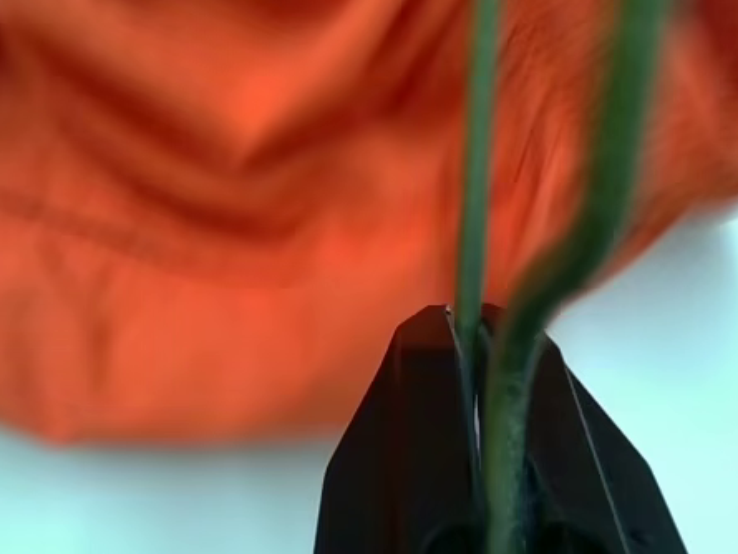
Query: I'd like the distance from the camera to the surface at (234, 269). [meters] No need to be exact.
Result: 0.11m, roughly.
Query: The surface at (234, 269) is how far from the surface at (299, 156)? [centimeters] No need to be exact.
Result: Straight line: 2cm.
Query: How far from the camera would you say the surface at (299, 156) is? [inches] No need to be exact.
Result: Somewhere near 4in.
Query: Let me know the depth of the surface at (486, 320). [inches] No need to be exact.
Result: 3in.
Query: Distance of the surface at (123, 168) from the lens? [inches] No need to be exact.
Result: About 4in.
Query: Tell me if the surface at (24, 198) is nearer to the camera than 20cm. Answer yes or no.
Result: Yes.
